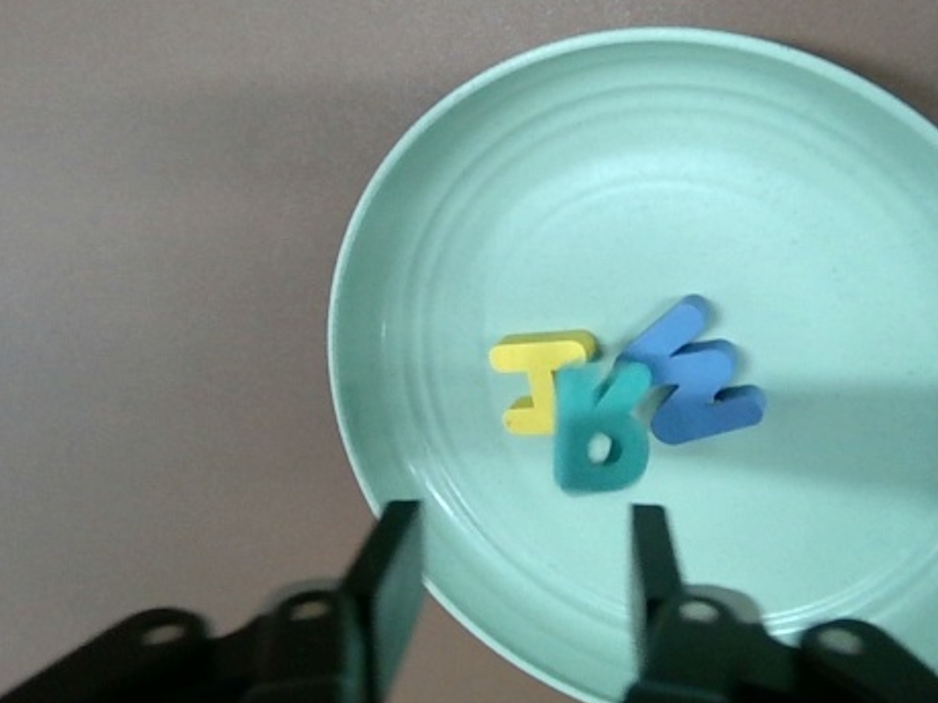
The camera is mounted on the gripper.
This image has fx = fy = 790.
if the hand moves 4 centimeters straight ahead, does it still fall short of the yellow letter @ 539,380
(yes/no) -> Yes
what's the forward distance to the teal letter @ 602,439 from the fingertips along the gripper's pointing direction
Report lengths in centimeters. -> 7.3 centimeters
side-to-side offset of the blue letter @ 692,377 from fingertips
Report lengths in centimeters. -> Right: 4.3 centimeters
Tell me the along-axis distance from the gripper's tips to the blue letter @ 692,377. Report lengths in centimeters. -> 5.6 centimeters
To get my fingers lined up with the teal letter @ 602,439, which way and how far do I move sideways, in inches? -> Right: 0.7 inches
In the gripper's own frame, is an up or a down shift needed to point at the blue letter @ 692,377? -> Up
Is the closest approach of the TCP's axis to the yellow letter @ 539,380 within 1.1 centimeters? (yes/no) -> No
